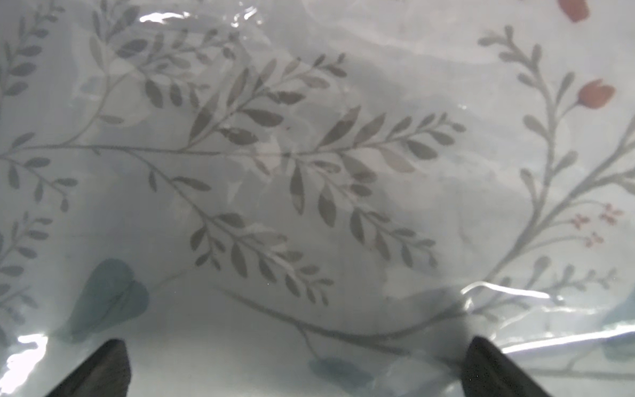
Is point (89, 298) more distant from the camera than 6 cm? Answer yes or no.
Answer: yes
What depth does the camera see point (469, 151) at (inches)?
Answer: Its depth is about 3.9 in.
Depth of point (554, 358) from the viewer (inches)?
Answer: Estimated at 4.2 in.
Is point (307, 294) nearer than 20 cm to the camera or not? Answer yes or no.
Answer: yes
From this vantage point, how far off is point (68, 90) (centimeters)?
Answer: 10.0 cm.
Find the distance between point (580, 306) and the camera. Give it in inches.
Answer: Roughly 4.1 in.
